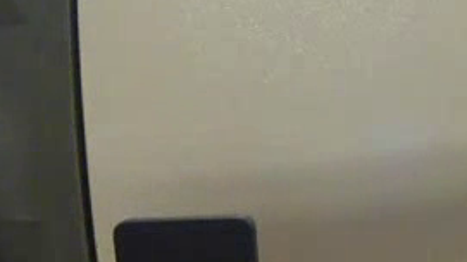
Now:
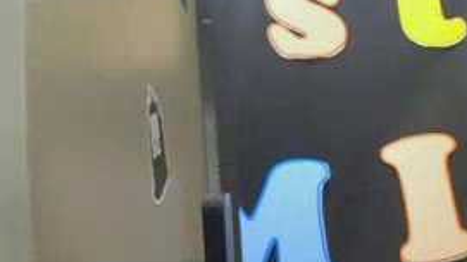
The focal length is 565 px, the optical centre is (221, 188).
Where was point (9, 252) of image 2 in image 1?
moved
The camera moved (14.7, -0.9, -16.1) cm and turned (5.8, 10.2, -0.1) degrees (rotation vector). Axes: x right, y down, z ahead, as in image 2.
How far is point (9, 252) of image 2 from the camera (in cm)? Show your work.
In image 1: it moved, so can't triangulate
Estimated depth ≈ 10.8 cm
